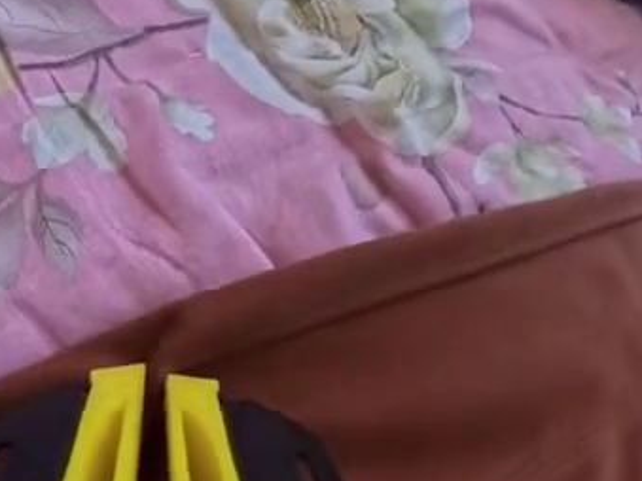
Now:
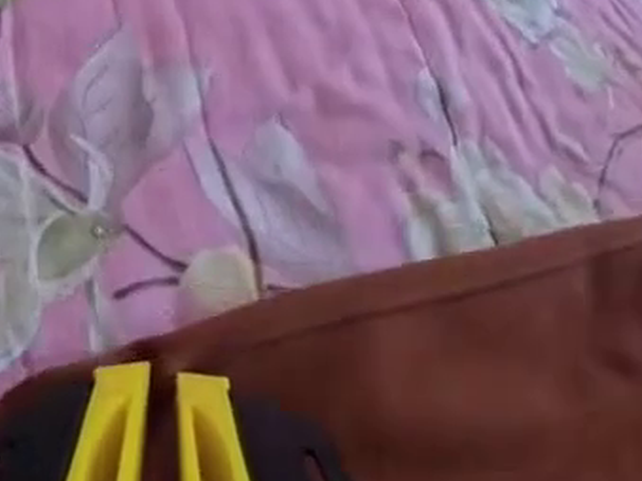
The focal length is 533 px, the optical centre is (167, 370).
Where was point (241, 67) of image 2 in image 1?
out of view
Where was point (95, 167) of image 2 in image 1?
out of view
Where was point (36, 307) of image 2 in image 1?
out of view
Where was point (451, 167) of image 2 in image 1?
out of view
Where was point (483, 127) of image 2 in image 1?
out of view
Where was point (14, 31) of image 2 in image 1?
out of view
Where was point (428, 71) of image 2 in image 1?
out of view
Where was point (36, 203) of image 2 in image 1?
out of view
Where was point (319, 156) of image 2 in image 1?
out of view
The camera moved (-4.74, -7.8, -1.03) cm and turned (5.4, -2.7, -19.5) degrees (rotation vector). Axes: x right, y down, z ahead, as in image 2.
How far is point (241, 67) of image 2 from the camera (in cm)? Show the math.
Same point in image 1: out of view, so can't triangulate
Estimated depth ≈ 21.7 cm
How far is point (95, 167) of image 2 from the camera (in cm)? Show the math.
Same point in image 1: out of view, so can't triangulate
Estimated depth ≈ 19.6 cm
